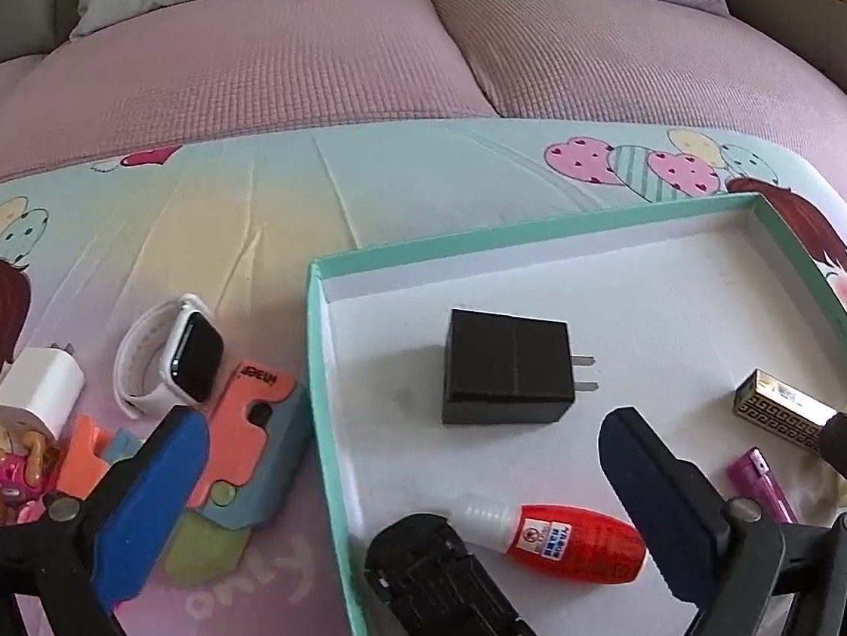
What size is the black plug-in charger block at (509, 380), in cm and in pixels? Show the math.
True size ≈ 4.4 cm
Opposite edges: (507, 423), (513, 316)
Apparent size = √((513 - 507)² + (423 - 316)²) = 107 px
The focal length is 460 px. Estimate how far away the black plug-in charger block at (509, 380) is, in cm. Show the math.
Distance = focal length · true size / apparent size = 460 · 4.4 / 107 = 18.9 cm
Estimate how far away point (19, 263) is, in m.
0.25
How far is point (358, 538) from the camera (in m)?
0.16
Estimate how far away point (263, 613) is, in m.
0.14
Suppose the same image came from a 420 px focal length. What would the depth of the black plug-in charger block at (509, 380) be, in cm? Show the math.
Distance = focal length · true size / apparent size = 420 · 4.4 / 107 = 17.3 cm
